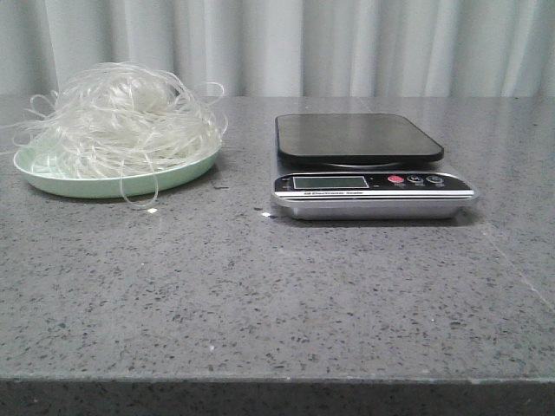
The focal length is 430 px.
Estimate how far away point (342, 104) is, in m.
0.820
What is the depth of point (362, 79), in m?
0.751
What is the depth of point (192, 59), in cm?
80.3
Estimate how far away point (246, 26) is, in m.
0.796
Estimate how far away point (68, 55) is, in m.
0.739
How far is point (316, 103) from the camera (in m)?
0.846
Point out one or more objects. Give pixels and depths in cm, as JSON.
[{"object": "white translucent vermicelli bundle", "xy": [118, 120], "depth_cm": 34.3}, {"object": "silver black kitchen scale", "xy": [355, 167], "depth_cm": 34.3}, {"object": "white pleated curtain", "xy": [256, 48], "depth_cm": 80.4}, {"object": "pale green round plate", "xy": [100, 171], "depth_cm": 34.3}]
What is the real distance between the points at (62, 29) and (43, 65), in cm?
14.2
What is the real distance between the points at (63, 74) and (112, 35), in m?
0.117
